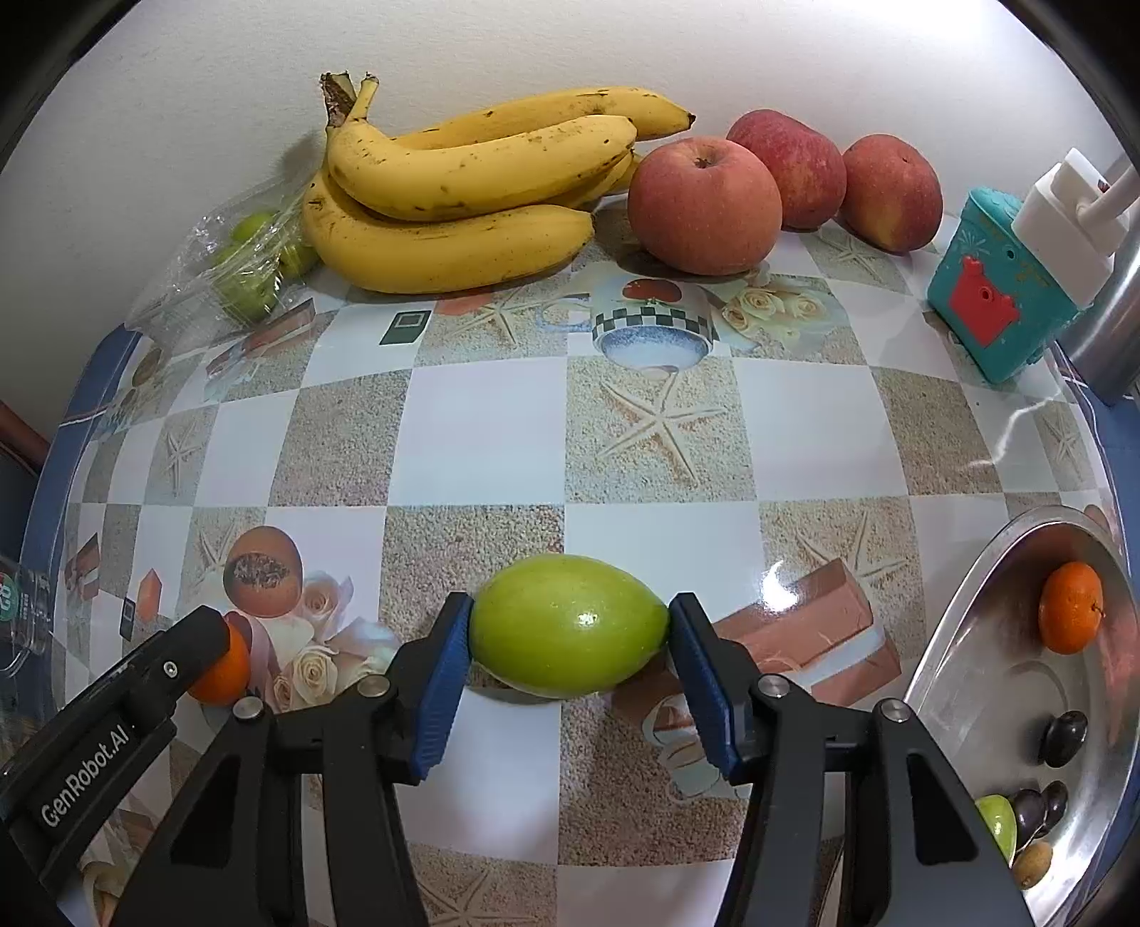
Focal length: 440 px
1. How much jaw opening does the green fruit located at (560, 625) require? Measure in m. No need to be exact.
0.05
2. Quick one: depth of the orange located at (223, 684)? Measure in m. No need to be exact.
0.11
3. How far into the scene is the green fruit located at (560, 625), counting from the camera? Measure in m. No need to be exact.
0.10
